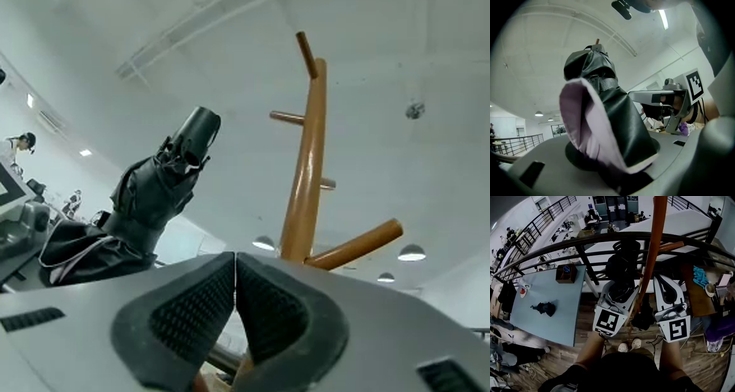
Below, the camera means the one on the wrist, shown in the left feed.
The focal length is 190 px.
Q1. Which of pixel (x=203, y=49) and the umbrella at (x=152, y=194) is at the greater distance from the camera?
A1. pixel (x=203, y=49)

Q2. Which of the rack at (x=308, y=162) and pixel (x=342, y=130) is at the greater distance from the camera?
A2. pixel (x=342, y=130)

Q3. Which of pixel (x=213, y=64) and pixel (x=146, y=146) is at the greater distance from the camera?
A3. pixel (x=146, y=146)

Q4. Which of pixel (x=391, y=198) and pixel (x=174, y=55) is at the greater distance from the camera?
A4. pixel (x=391, y=198)

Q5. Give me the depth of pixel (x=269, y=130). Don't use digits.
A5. three hundred eighteen centimetres

